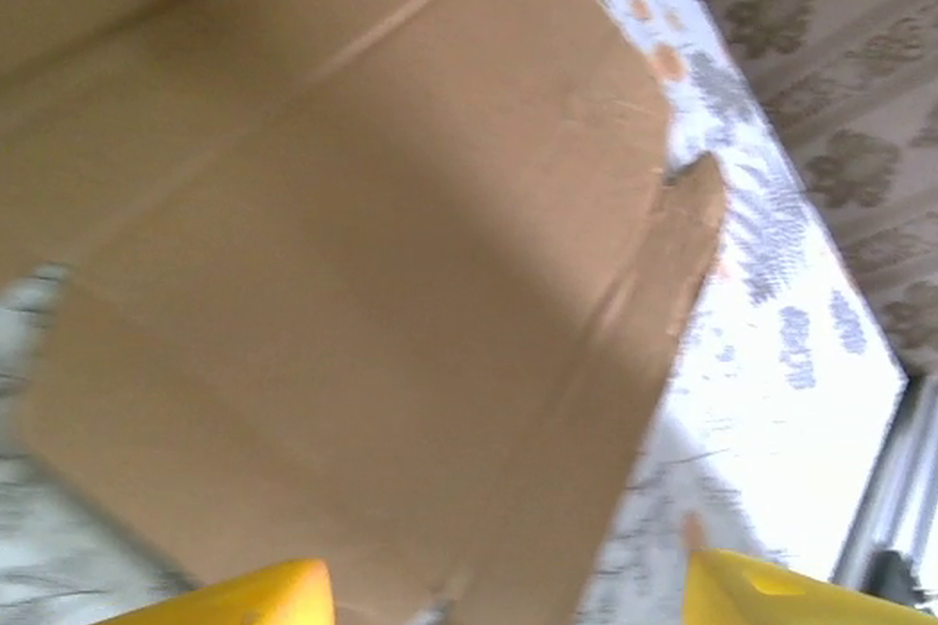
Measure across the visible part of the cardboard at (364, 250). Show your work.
Physical span ≈ 26.5 cm
Edges: (87, 43), (634, 453)
Span in the image = √((634 − 87)² + (453 − 43)²) = 684 px
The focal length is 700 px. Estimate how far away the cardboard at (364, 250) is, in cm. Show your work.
Distance from the camera = focal length × physical span ÷ span in the image = 700 × 26.5 ÷ 684 = 27.1 cm
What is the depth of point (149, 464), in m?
0.195
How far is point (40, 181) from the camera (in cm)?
19.8
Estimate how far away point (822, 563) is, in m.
0.403
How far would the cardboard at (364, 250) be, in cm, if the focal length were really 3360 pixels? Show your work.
Distance from the camera = focal length × physical span ÷ span in the image = 3360 × 26.5 ÷ 684 = 130.2 cm
